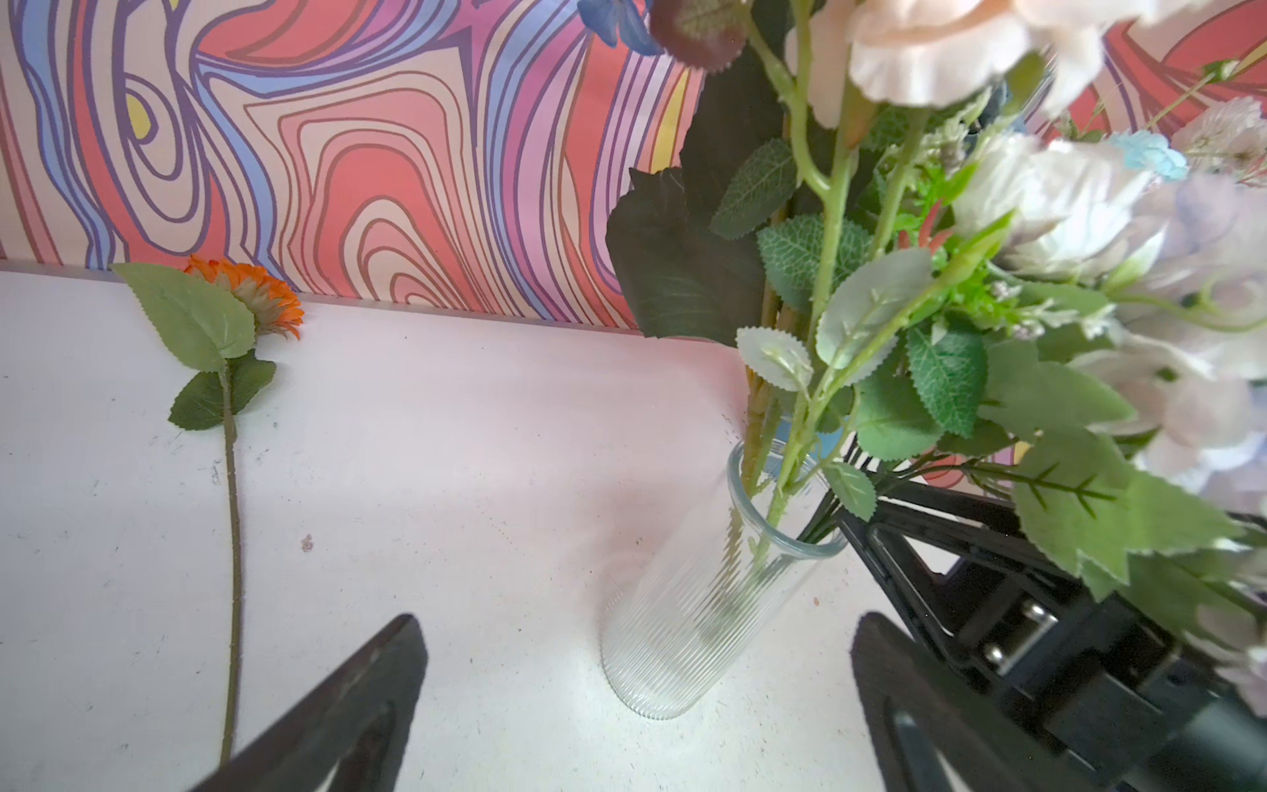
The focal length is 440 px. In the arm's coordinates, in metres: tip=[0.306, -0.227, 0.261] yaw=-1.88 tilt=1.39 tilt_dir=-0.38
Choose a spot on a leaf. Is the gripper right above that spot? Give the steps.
Leaf: at (204, 323)
Spot straight below the gripper: below the picture
Error right in the picture ≈ -0.286 m
Error up in the picture ≈ 0.269 m
Picture right, in the arm's axes = (cos(yaw), sin(yaw)) = (cos(-1.88), sin(-1.88)) = (-0.304, -0.953)
Picture up, in the arm's axes = (-sin(yaw), cos(yaw)) = (0.953, -0.304)
Move = error right × picture right + error up × picture up = -0.286 × (-0.304, -0.953) + 0.269 × (0.953, -0.304) = (0.343, 0.191) m
Goal = tip + move = (0.306, -0.227) + (0.343, 0.191) = (0.649, -0.036) m
Length of the move = √(0.343² + 0.191²) = 0.393 m
Lined up (within 0.02 m)? 0.393 ≥ 0.02, so no
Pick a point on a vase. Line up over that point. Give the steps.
Vase: at (719, 581)
Spot straight below the gripper: below the picture
Error right in the picture ≈ 0.087 m
Error up in the picture ≈ 0.083 m
Picture right, in the arm's axes = (cos(yaw), sin(yaw)) = (cos(-1.88), sin(-1.88)) = (-0.304, -0.953)
Picture up, in the arm's axes = (-sin(yaw), cos(yaw)) = (0.953, -0.304)
Move = error right × picture right + error up × picture up = 0.087 × (-0.304, -0.953) + 0.083 × (0.953, -0.304) = (0.053, -0.108) m
Goal = tip + move = (0.306, -0.227) + (0.053, -0.108) = (0.359, -0.335) m
Length of the move = √(0.053² + (-0.108)²) = 0.120 m
Already lined up (within 0.02 m)? 0.120 ≥ 0.02, so no
